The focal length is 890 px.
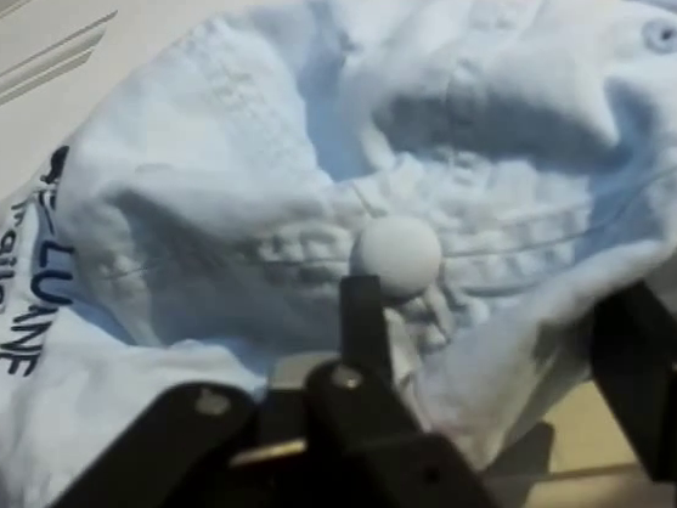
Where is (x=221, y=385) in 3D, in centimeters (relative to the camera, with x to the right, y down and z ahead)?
(-1.6, 1.8, 12.1)

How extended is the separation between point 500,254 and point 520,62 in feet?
0.122

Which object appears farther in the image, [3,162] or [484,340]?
[3,162]

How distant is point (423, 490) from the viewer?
94 millimetres

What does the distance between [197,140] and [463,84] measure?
58mm

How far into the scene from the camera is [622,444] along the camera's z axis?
0.188 m

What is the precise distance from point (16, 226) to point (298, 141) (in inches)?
3.03

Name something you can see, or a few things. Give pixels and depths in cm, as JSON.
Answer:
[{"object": "white cap", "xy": [309, 204], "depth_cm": 17.1}]

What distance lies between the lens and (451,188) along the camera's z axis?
6.68 inches

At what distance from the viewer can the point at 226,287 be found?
179 mm

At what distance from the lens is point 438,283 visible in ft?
0.533

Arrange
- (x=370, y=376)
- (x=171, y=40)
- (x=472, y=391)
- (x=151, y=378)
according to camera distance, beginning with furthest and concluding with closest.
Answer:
(x=171, y=40) → (x=151, y=378) → (x=472, y=391) → (x=370, y=376)

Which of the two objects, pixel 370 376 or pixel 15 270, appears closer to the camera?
pixel 370 376

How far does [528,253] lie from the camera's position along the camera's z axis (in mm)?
161

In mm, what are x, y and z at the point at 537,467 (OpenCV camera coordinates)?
(44, 47, 197)

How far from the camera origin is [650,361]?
14.2 cm

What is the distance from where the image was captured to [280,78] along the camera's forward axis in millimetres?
195

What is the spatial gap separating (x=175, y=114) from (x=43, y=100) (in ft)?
1.379
